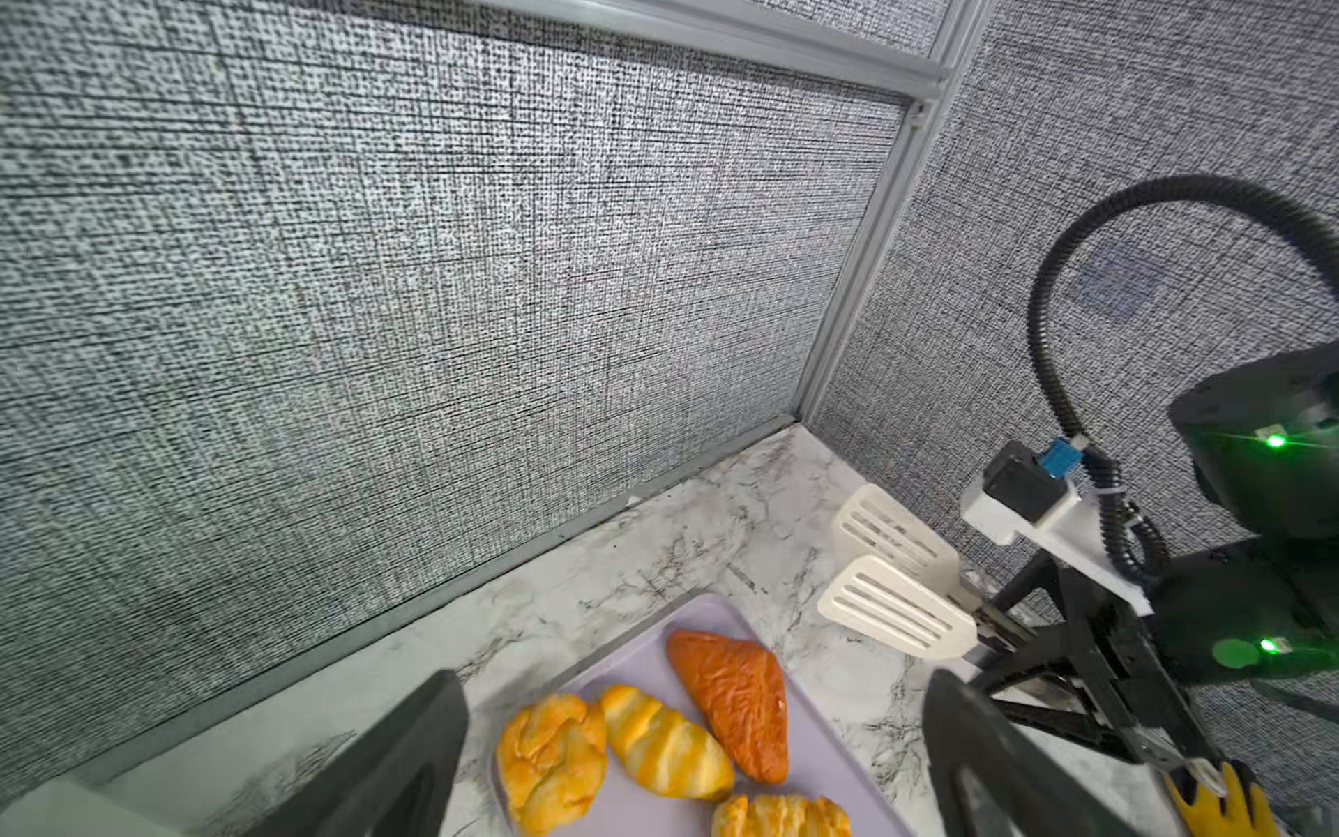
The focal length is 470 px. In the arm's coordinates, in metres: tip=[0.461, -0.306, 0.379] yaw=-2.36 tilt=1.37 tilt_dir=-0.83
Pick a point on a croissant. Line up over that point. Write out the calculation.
Croissant: at (671, 754)
Where the gripper would land: below the image
Error right in the image ≈ -0.006 m
Error up in the image ≈ -0.016 m, after correcting for the viewing angle (in raw pixels, the point is above the landing spot)
Image right, in the arm's axes = (cos(yaw), sin(yaw)) = (cos(-2.36), sin(-2.36)) = (-0.710, -0.704)
Image up, in the arm's axes = (-sin(yaw), cos(yaw)) = (0.704, -0.710)
Move = error right · image right + error up · image up = -0.006 · (-0.710, -0.704) + (-0.016) · (0.704, -0.710) = (-0.007, 0.016) m
New position = tip + move = (0.461, -0.306) + (-0.007, 0.016) = (0.454, -0.290) m
Length of the move = √((-0.007)² + 0.016²) = 0.017 m
Lined up already (within 0.02 m)? 0.017 < 0.02, so yes
